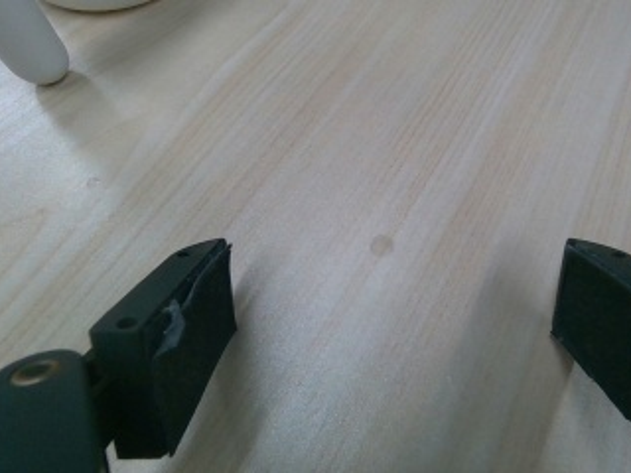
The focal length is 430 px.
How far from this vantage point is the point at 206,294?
3.21 inches

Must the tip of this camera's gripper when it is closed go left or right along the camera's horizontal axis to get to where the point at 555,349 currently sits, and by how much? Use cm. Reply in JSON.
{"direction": "right", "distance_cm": 3.8}

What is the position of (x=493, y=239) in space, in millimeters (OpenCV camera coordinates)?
(49, 1, 113)

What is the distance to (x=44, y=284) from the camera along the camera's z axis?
11.6cm

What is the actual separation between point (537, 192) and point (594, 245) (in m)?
0.047

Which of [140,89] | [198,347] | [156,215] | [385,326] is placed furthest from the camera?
[140,89]

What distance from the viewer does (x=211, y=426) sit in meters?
0.096

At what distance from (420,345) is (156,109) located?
111 millimetres

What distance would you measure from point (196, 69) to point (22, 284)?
8.6cm

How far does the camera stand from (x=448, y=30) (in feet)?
0.509

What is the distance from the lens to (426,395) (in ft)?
0.314

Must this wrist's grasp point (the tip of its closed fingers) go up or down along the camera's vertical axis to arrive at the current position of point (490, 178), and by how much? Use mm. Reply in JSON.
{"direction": "up", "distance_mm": 25}

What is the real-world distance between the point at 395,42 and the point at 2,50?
12.5 centimetres

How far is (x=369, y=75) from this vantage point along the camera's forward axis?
0.479 feet

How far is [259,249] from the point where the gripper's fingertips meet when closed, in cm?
3.5

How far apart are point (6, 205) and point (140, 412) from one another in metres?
0.096

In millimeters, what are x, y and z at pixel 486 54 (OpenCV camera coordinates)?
(61, -65, 148)

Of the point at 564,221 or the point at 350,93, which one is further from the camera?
the point at 350,93

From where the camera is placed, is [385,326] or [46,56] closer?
[385,326]

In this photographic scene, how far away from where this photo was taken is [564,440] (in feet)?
0.290

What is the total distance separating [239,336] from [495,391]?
0.202 feet

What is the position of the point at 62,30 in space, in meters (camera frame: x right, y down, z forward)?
(-0.094, -0.077, 0.166)

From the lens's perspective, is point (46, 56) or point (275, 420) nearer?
point (275, 420)

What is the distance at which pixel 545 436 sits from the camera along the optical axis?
8.9cm

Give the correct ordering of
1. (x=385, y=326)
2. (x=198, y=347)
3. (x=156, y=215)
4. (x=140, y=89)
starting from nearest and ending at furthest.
(x=198, y=347), (x=385, y=326), (x=156, y=215), (x=140, y=89)

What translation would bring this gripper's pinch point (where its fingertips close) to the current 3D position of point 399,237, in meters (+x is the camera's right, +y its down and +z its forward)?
(0.004, -0.007, 0.003)

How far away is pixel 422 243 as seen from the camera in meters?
0.114
